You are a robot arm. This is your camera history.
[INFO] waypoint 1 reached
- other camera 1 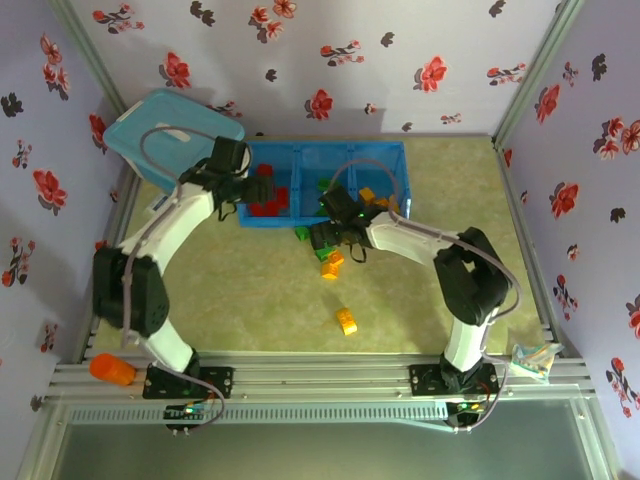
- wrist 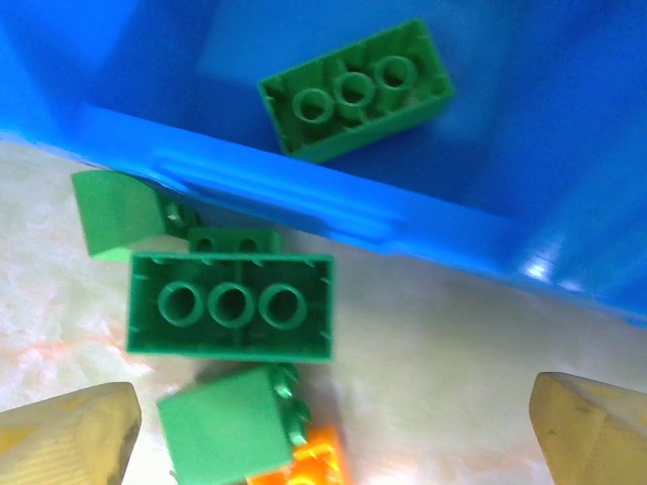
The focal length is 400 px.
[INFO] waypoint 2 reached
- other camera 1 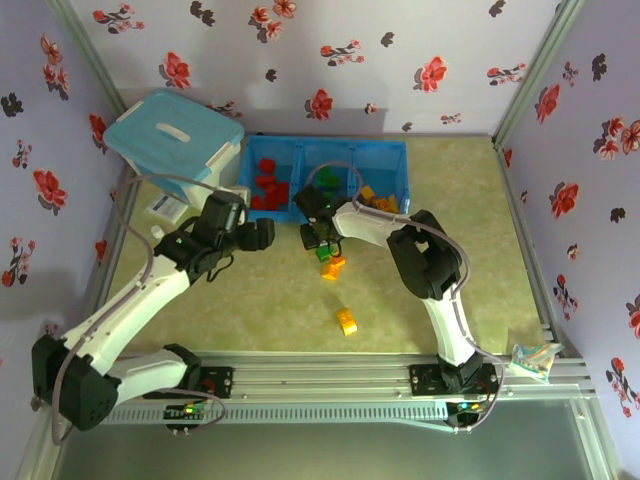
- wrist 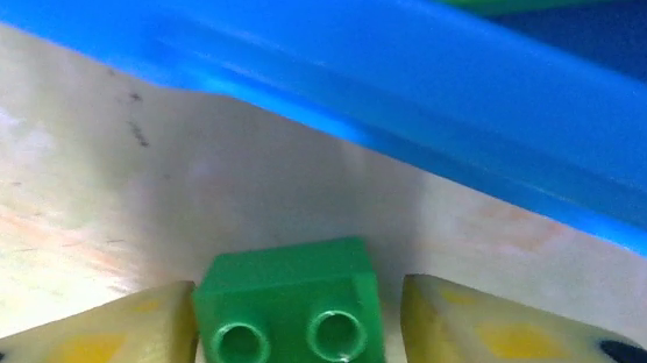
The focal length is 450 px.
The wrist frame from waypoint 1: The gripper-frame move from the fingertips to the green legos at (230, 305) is 3 cm to the left, 0 cm up and 4 cm forward.
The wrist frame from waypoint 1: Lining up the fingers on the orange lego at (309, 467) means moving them 1 cm to the left and 5 cm down.
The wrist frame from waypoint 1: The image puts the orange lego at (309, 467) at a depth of 13 cm.
